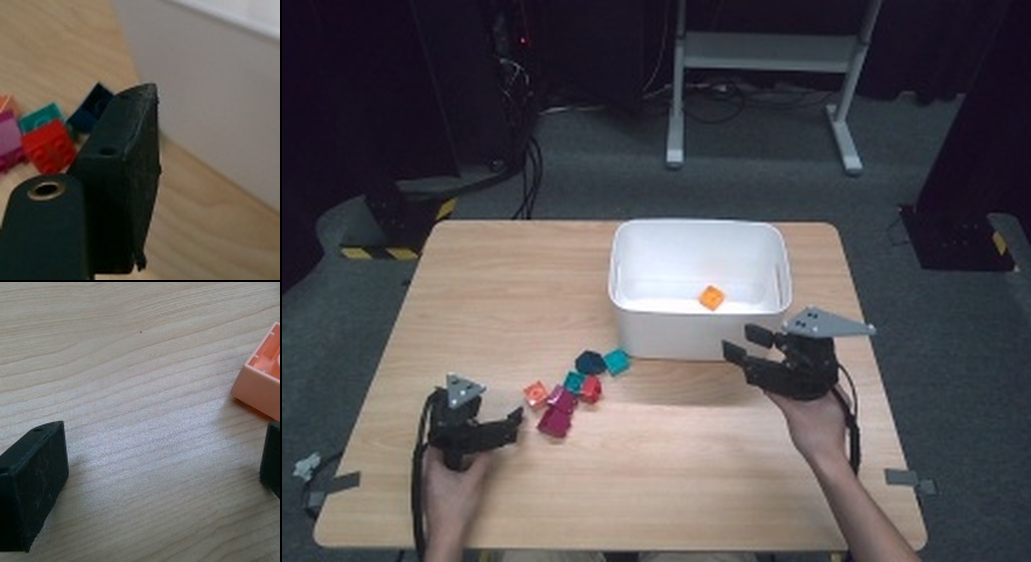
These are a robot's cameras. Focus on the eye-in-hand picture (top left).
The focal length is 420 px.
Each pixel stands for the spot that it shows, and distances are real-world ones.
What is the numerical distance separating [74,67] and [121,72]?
54mm

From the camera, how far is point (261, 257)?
0.244 m

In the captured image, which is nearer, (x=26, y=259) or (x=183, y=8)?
(x=26, y=259)

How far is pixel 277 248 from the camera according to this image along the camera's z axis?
0.803 ft

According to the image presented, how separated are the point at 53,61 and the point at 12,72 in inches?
1.66

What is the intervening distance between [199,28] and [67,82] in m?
0.252

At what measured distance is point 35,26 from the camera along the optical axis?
1.652 feet

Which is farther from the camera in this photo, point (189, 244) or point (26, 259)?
point (189, 244)

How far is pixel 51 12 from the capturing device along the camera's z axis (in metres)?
0.516

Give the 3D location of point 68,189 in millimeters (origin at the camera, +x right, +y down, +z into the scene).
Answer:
(-11, 8, 74)

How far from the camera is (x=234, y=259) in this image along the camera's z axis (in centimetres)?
24.9

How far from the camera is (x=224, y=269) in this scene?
247mm

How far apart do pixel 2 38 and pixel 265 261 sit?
39.3 cm

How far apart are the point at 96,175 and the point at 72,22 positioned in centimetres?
43.8

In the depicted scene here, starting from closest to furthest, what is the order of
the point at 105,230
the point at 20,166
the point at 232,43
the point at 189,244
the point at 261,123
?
the point at 105,230 → the point at 232,43 → the point at 261,123 → the point at 189,244 → the point at 20,166

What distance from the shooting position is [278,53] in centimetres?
14.7

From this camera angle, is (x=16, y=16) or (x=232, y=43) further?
(x=16, y=16)

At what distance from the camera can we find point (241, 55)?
0.166 meters

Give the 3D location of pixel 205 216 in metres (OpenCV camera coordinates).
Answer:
(0.043, 0.049, 0.273)

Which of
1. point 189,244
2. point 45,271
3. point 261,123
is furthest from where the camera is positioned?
point 189,244

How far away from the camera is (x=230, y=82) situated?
0.189m

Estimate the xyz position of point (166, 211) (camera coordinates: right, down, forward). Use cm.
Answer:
(1.8, 4.7, 28.5)

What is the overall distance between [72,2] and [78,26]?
0.187 feet
